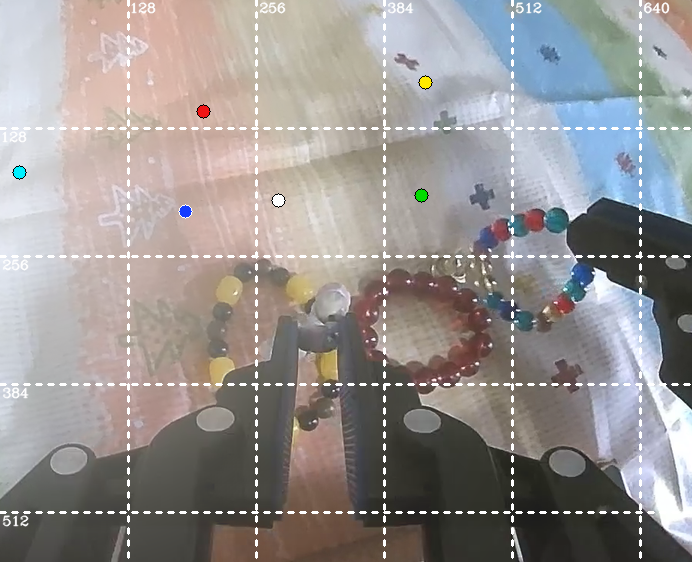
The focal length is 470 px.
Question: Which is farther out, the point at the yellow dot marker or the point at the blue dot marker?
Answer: the point at the yellow dot marker

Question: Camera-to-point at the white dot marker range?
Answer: 0.247 m

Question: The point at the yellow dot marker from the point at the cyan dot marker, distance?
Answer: 0.264 m

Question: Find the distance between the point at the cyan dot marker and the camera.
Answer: 0.220 m

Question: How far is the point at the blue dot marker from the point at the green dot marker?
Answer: 0.130 m

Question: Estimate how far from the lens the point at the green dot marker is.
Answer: 0.262 m

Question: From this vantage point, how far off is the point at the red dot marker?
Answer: 0.258 m

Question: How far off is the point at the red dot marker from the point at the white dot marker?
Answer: 0.075 m

